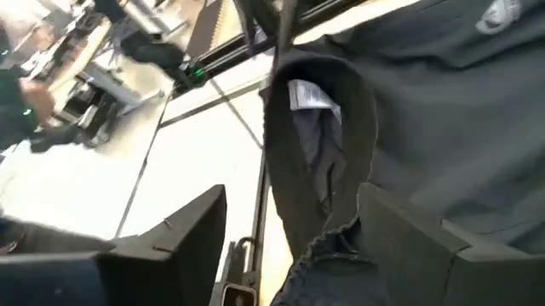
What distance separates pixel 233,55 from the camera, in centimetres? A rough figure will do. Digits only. 54
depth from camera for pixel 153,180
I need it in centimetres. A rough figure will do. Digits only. 204
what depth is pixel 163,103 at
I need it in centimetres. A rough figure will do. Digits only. 267
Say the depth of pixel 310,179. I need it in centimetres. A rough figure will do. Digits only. 30
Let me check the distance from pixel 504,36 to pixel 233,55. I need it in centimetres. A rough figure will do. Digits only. 42
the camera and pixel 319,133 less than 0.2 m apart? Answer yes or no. No.
